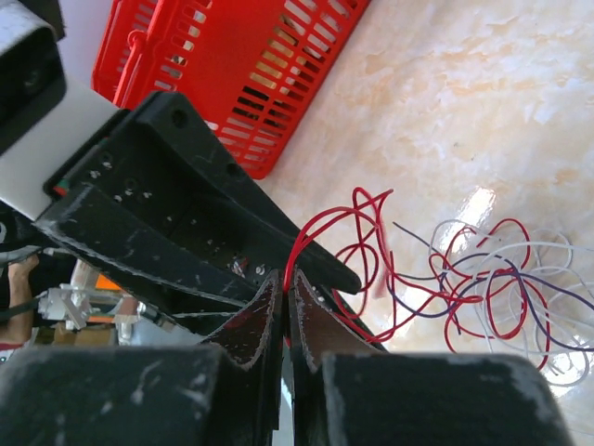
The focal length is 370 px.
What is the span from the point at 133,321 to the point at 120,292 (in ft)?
0.320

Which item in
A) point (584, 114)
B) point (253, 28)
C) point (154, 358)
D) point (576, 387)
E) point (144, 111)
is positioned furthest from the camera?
point (253, 28)

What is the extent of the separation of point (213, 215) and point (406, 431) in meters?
0.162

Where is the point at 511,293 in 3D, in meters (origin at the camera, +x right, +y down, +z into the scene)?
(0.166, 0.052, 0.278)

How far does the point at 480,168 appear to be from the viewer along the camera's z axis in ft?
1.037

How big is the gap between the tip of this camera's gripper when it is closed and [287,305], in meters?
0.040

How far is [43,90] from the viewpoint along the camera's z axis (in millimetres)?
132

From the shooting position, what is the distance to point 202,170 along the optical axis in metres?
0.157

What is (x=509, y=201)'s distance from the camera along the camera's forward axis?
0.293m

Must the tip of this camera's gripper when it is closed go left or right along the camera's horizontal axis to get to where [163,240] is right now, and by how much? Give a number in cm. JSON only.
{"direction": "left", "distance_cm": 4.9}

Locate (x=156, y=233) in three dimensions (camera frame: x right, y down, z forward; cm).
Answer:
(-5.6, 0.3, 14.4)

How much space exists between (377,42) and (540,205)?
28.6 cm

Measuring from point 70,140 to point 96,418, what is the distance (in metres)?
0.148

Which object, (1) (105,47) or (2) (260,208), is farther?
(1) (105,47)

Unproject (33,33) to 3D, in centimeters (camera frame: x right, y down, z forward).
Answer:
(-8.1, -5.9, 11.1)

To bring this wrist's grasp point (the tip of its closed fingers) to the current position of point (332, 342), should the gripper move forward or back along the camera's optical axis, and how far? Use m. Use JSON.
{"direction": "back", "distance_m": 0.072}

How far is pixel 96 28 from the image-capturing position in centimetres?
60.3

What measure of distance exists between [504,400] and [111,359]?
35mm

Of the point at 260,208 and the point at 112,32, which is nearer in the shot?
the point at 260,208

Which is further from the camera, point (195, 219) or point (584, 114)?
point (584, 114)

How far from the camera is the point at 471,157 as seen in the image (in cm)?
32.4

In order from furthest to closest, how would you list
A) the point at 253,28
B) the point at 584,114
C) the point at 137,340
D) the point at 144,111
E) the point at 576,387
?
the point at 137,340 > the point at 253,28 > the point at 584,114 > the point at 576,387 > the point at 144,111

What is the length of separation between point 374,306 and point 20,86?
13.10 inches

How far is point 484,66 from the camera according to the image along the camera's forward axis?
33.1cm

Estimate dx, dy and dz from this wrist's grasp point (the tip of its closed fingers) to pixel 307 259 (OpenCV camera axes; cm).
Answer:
(0.9, -0.5, 1.9)

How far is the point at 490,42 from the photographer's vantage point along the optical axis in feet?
1.088

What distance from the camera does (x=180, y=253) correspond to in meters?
0.147
